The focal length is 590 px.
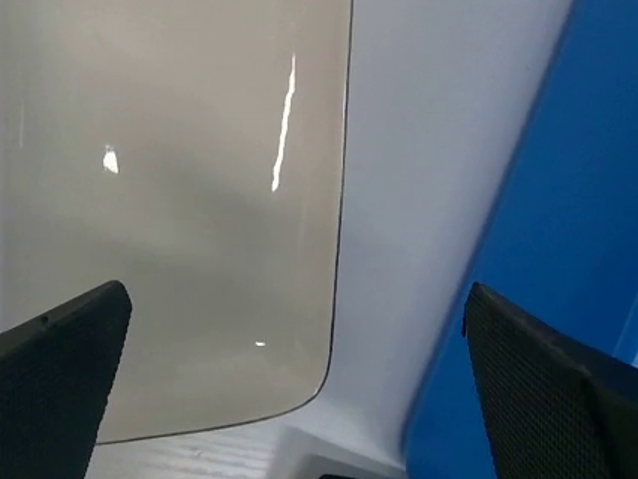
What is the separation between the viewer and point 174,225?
0.28 m

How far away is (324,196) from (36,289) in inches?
5.80

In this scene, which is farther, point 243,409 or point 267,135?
point 243,409

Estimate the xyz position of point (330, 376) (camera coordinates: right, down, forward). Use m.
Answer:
(0.006, 0.079, 0.340)

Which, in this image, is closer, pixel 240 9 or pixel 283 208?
pixel 240 9

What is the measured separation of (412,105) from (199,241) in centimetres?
14.3

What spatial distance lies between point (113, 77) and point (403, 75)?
0.16 m

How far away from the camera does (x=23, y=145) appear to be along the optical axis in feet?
0.82

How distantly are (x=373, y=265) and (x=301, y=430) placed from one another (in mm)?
102

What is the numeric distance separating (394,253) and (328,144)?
0.08 meters

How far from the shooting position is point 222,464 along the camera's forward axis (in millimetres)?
319

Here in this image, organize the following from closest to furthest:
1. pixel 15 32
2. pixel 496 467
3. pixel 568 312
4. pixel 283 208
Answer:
pixel 496 467, pixel 15 32, pixel 568 312, pixel 283 208

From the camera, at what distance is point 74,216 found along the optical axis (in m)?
0.26

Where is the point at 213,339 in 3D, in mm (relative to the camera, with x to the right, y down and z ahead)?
(-53, 50, 297)

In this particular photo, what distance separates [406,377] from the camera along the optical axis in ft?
1.20

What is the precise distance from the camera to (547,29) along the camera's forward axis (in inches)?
14.53

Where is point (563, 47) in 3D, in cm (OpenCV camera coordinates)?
(15.2, -12.0, 36.1)

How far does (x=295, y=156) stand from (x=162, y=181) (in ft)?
0.23

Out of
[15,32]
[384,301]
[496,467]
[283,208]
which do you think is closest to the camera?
[496,467]

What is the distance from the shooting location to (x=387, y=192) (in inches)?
13.21

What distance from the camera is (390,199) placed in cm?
33.7

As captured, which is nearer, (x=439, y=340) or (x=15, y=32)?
(x=15, y=32)

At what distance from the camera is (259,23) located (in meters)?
0.29
